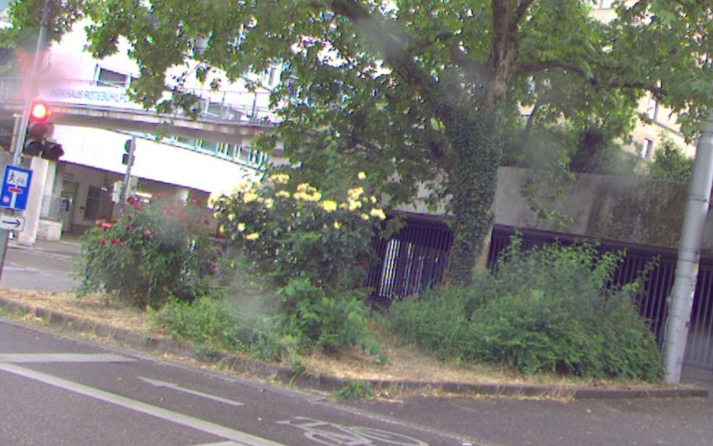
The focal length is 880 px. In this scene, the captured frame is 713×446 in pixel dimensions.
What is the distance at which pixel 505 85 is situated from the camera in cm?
1630

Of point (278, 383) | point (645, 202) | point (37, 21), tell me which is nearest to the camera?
point (278, 383)

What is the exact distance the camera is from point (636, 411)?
11.8 m

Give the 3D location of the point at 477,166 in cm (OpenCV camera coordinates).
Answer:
(223, -98, 1598)

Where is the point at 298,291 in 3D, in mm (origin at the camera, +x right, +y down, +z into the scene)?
(-686, 822, 11115)

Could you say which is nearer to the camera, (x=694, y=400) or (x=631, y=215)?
(x=694, y=400)

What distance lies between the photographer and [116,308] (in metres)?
14.3

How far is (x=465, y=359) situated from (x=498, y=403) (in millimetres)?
2184

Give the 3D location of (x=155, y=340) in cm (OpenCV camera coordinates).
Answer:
(-248, 143, 1148)

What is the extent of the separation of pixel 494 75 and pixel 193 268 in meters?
6.42

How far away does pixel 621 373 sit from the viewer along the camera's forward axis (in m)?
13.6

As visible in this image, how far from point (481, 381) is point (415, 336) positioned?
259cm

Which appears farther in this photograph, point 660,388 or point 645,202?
point 645,202

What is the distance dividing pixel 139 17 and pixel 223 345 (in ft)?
37.3

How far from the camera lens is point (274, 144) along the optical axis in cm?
2152

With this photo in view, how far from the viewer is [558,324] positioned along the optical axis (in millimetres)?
12626

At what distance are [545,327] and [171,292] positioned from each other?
5804 millimetres

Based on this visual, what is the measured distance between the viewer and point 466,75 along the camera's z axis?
828 inches

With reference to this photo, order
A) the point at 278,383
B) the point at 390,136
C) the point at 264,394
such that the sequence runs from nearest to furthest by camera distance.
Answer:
the point at 264,394 < the point at 278,383 < the point at 390,136

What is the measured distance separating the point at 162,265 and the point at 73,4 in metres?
6.52

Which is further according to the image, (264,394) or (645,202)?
(645,202)

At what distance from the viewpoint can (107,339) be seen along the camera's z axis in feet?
38.9

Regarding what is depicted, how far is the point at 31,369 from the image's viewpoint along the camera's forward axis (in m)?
9.11
